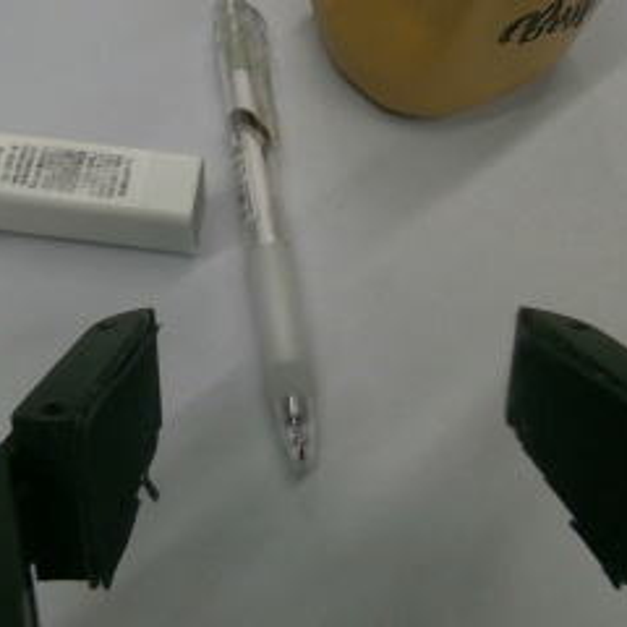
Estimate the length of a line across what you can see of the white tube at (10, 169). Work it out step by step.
Physical span ≈ 2.3 cm
Edges: (3, 229), (14, 136)
Span in pixels = √((14 - 3)² + (229 - 136)²) = 94 px
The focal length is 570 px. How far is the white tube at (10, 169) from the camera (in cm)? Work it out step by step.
Depth = focal length × physical span / span in pixels = 570 × 2.3 / 94 = 13.9 cm
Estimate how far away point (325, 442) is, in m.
0.14
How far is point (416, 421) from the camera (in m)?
0.14
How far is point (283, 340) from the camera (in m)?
0.14
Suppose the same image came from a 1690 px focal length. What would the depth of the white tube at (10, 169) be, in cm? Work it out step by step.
Depth = focal length × physical span / span in pixels = 1690 × 2.3 / 94 = 41.4 cm
